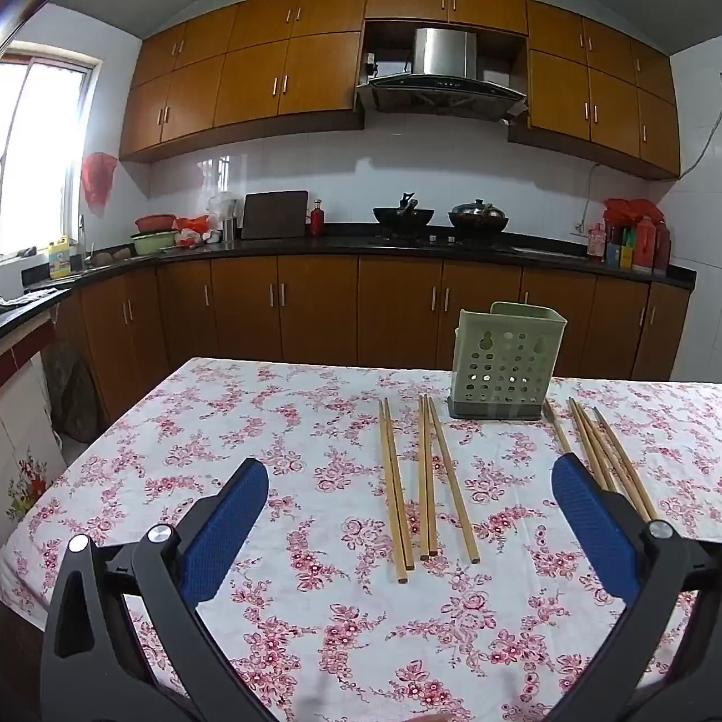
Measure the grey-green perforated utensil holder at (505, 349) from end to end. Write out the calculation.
Physical size: about 15.5 cm
Edges: (500, 418), (514, 303)
Size in pixels = sqrt((514 - 500)^2 + (418 - 303)^2) = 116 px
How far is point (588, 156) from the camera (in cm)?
169.1
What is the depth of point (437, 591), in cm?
20.9
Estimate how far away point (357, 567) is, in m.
0.224
